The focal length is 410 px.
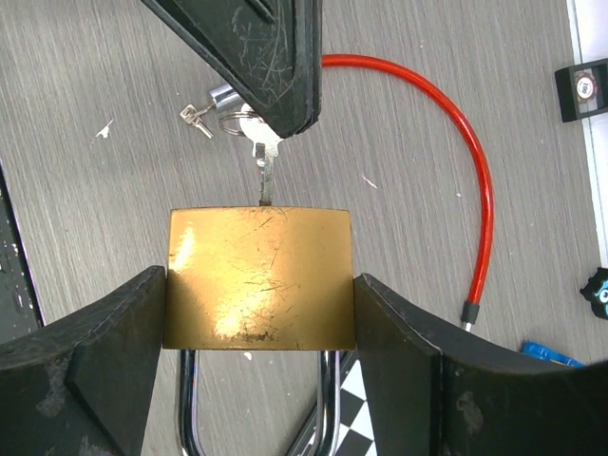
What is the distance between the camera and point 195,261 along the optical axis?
0.465ft

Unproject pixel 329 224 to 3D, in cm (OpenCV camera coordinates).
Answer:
(0.9, -0.1, 14.8)

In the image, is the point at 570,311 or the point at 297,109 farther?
the point at 570,311

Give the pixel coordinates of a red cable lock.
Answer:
(484,176)

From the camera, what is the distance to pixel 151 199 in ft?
1.352

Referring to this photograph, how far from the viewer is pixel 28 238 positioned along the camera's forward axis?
37.6 centimetres

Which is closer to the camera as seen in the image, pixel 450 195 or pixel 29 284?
pixel 29 284

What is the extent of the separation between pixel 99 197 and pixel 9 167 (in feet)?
0.281

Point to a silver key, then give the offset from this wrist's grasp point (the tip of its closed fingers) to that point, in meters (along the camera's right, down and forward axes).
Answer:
(267, 171), offset (0.001, -0.039, 0.010)

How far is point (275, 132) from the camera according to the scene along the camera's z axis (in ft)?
0.458

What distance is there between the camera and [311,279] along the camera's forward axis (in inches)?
5.59

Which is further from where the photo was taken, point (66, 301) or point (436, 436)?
point (66, 301)

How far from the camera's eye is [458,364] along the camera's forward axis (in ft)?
0.224

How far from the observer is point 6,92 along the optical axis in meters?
0.365

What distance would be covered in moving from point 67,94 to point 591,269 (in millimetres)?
697

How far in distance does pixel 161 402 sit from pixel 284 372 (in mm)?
138

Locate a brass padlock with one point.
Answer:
[258,256]

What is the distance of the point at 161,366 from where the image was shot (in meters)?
0.423

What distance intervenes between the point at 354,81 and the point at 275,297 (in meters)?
0.396

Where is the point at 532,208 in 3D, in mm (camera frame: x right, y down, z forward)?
(301, -26, 568)
